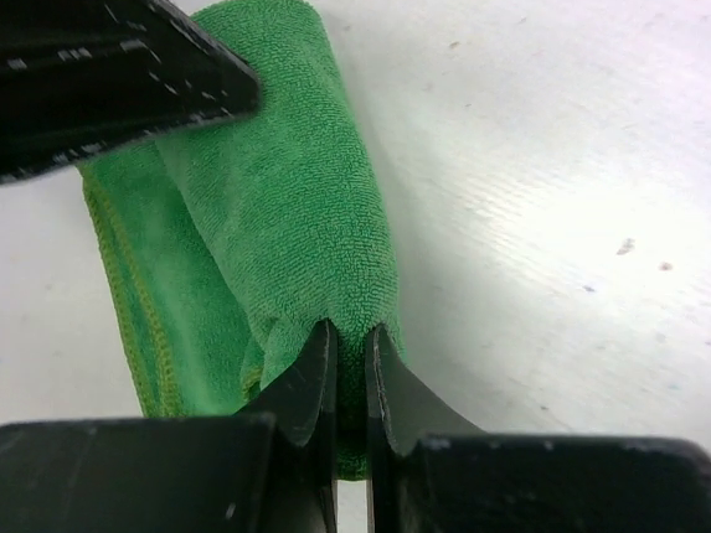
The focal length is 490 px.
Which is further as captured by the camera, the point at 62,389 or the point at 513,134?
the point at 62,389

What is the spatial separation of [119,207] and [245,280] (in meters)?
0.090

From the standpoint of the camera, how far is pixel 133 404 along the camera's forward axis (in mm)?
223

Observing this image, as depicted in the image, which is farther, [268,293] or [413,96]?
[413,96]

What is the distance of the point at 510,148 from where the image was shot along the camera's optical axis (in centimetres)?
18.7

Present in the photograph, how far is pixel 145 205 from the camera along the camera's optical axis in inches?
7.82

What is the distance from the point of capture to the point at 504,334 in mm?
188

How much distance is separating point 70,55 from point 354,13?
0.398 feet

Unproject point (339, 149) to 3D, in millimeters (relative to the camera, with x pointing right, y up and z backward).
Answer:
(-5, 36, -152)

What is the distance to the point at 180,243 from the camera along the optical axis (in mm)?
192

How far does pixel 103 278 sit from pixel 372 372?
17.3cm

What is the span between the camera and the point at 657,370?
0.177 m

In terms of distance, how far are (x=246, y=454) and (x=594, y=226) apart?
0.586 feet

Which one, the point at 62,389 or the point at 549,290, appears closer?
the point at 549,290

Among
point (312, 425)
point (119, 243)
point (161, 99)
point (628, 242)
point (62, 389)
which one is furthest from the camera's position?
point (62, 389)

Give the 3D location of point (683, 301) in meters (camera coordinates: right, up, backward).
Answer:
(0.119, -0.013, -0.175)

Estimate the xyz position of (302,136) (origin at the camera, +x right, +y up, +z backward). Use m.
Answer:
(-0.016, 0.040, -0.151)

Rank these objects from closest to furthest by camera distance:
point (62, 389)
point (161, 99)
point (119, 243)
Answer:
1. point (161, 99)
2. point (119, 243)
3. point (62, 389)

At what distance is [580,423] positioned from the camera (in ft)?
0.599

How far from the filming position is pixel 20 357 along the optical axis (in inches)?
9.34

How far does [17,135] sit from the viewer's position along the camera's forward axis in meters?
0.114

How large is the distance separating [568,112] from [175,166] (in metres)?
0.144

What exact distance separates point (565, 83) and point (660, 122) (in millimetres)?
37
